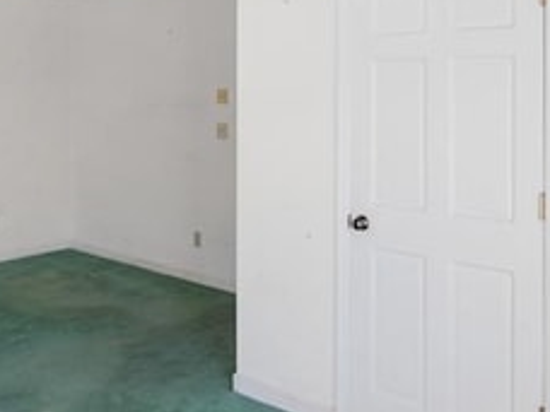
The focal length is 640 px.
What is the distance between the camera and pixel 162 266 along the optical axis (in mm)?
5805

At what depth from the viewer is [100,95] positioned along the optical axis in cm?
612

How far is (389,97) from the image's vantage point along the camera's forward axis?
2.77 meters

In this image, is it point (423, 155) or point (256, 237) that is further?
point (256, 237)

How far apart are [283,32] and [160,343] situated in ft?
7.12

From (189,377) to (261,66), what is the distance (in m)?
1.76

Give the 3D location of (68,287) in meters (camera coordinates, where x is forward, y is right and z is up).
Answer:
(5.38, -1.64, -0.60)

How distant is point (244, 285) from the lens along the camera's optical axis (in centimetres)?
347

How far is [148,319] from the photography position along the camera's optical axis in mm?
4652

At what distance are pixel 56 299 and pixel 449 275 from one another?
3.37 metres

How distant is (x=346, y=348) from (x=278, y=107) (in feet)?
3.88

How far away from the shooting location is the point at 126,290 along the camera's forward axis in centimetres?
531

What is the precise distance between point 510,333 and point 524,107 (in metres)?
0.89

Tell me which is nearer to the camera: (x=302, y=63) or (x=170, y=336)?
(x=302, y=63)

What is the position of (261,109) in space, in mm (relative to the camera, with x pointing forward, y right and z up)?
(3254, -65, 510)

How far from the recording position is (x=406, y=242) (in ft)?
9.30

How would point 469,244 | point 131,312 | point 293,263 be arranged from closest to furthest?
point 469,244 < point 293,263 < point 131,312

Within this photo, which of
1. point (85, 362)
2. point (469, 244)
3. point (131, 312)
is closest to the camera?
point (469, 244)

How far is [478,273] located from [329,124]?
3.08 feet

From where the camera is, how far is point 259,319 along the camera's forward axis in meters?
3.43

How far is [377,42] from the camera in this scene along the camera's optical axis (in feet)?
9.07

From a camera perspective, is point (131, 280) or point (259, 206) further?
point (131, 280)

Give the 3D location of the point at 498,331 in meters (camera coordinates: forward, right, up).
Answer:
(2.63, 0.89, -0.48)
